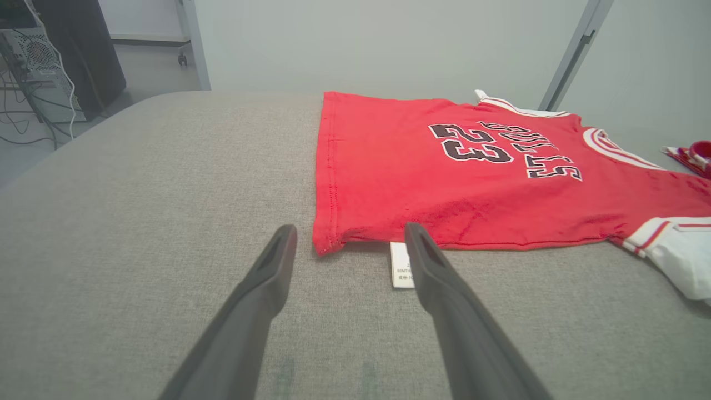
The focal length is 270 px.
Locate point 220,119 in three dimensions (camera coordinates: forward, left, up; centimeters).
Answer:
(35.4, 17.4, 9.6)

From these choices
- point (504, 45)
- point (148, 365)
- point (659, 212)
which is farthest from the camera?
point (504, 45)

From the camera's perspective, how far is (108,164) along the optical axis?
0.268 meters

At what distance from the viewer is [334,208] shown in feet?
0.751

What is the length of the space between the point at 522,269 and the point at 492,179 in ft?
0.327

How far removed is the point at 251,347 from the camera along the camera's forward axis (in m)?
0.067

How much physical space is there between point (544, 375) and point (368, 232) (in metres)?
0.140

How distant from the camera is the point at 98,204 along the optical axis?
224 mm

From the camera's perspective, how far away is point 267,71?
69.9 cm

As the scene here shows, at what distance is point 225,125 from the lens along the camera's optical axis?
34.1cm

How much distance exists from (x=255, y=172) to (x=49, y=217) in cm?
16.6

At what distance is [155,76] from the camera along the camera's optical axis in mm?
1818

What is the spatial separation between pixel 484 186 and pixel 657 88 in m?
0.990

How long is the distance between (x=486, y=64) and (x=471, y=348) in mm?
819

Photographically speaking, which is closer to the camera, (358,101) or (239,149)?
(239,149)

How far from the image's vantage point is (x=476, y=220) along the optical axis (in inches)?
9.10

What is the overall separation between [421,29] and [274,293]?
29.01 inches

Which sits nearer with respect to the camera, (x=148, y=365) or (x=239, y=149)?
(x=148, y=365)

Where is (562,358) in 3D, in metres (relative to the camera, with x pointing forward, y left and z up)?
(0.171, -0.134, -0.106)

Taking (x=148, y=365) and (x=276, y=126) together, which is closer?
(x=148, y=365)

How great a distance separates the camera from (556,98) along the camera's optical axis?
0.782 metres

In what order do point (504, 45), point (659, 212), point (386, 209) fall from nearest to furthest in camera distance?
point (386, 209) → point (659, 212) → point (504, 45)

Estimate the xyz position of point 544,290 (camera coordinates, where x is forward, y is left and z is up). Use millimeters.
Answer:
(197, -139, -71)
